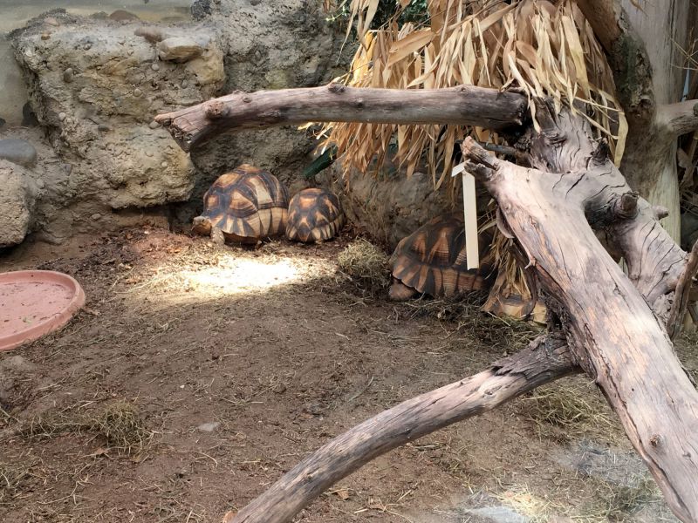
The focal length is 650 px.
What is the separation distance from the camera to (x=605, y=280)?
1837 mm

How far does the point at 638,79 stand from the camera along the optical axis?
3.21 metres

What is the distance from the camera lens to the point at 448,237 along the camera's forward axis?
4.35m

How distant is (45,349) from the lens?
3717mm

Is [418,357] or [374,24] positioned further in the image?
[374,24]

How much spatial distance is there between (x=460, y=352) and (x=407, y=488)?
1.18 m

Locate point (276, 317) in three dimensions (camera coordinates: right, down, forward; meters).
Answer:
(-0.44, 0.34, 3.92)

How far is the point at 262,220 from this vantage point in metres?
5.70

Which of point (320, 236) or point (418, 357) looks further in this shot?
point (320, 236)

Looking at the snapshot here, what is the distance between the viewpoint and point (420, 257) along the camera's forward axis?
435 cm

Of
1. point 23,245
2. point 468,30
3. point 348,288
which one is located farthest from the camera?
point 23,245

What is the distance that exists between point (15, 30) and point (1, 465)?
413 cm

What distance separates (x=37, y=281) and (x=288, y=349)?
223 cm

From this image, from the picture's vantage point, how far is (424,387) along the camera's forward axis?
3258 mm

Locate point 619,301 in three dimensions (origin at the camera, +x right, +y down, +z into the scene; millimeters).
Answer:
(729, 107, 1761)

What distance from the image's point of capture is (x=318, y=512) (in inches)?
96.1

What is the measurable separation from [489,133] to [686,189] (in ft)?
4.48

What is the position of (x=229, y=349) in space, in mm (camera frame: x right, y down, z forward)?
(-650, 480, 3547)

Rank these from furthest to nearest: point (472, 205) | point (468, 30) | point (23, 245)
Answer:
point (23, 245)
point (468, 30)
point (472, 205)

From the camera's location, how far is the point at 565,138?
290 centimetres

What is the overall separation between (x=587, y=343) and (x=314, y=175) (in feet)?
16.5

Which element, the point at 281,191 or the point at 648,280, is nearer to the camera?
the point at 648,280

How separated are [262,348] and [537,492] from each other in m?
1.62
